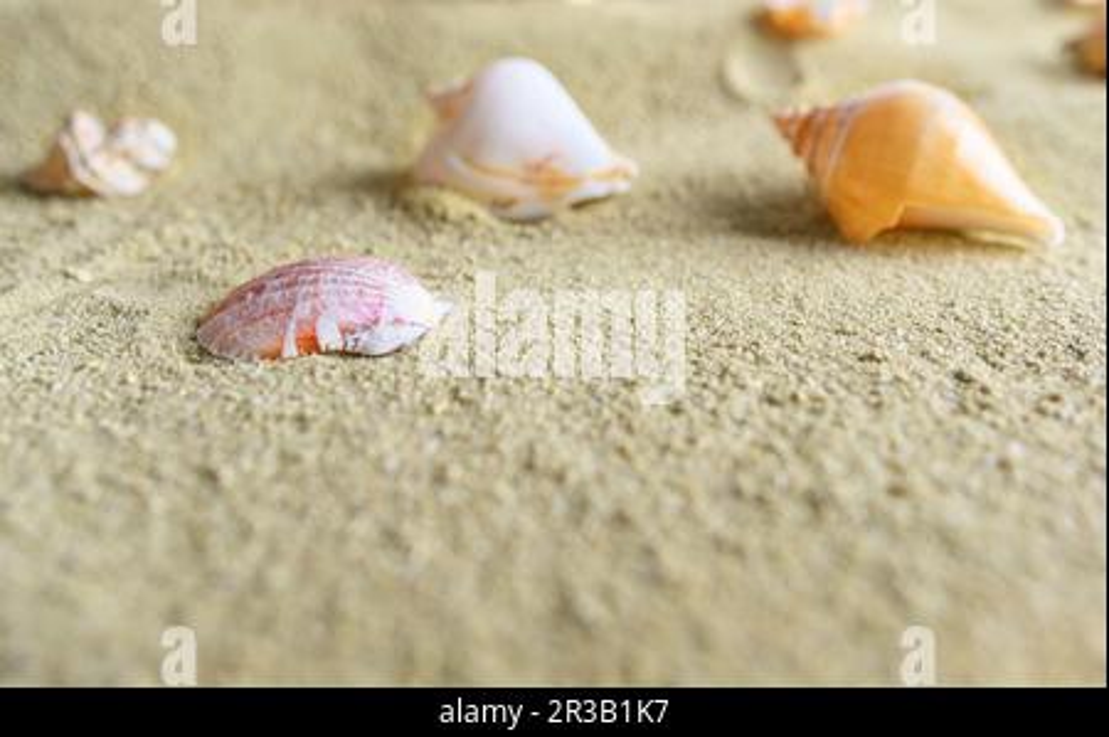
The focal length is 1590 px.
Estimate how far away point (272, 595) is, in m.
0.197
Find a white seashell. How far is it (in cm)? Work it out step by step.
Pixel: (518, 144)
Endpoints: (439, 122), (634, 176)
Apparent size = √((634 − 439)² + (176 − 122)²) = 202 px
True size ≈ 3.6 cm
Distance = focal length × true size / apparent size = 1590 × 3.6 / 202 = 28.3 cm
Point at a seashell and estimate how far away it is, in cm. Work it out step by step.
Pixel: (915, 166)
Endpoints: (775, 119), (1060, 223)
Apparent size = √((1060 − 775)² + (223 − 119)²) = 303 px
True size ≈ 5.1 cm
Distance = focal length × true size / apparent size = 1590 × 5.1 / 303 = 26.8 cm
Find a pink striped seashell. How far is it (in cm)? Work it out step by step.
Pixel: (321, 311)
Endpoints: (200, 324), (447, 304)
Apparent size = √((447 − 200)² + (324 − 304)²) = 248 px
True size ≈ 3.7 cm
Distance = focal length × true size / apparent size = 1590 × 3.7 / 248 = 23.7 cm
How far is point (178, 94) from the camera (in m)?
0.322
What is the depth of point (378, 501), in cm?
20.7
